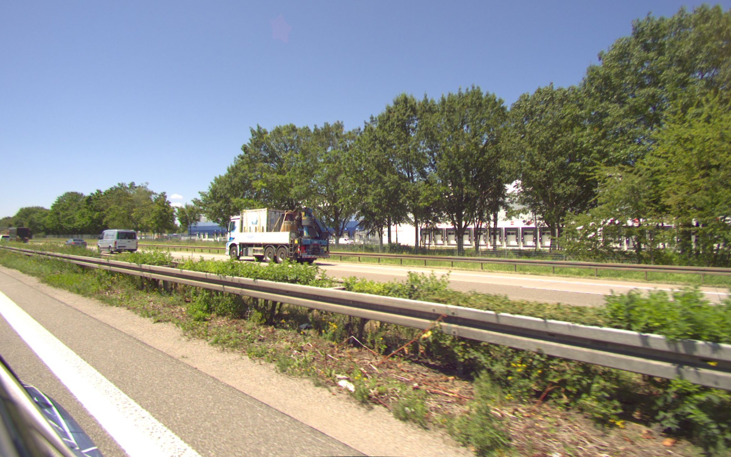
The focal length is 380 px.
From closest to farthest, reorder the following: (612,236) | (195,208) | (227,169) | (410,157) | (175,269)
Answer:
(175,269)
(612,236)
(410,157)
(227,169)
(195,208)

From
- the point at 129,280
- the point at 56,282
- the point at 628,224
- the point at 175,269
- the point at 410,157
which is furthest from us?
the point at 410,157

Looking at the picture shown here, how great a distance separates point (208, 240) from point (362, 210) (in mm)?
37491

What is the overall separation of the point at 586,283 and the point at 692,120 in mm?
14410

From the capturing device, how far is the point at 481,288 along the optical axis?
1228cm

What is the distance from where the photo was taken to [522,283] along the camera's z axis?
15035 mm

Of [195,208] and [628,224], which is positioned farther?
[195,208]

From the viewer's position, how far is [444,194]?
129 feet

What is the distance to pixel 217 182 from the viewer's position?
66653 millimetres

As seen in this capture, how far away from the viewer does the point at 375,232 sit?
203ft

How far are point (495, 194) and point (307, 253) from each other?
31170 millimetres

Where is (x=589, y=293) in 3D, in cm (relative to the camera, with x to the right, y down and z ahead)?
(719, 201, 1188)

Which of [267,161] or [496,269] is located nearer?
[496,269]

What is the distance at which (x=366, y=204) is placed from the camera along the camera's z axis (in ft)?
164

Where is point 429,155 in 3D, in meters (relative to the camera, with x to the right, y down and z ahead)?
(7.84, -7.84, 42.73)

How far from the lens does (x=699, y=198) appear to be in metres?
19.6

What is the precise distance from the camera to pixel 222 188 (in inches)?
2582

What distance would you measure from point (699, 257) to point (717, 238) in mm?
3574

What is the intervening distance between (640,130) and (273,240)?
2625cm

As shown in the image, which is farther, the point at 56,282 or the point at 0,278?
the point at 0,278

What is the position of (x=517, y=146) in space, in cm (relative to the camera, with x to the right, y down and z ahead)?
(1399, -695, 3374)

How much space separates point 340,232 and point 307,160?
104 feet

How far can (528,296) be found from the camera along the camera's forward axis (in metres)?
10.5
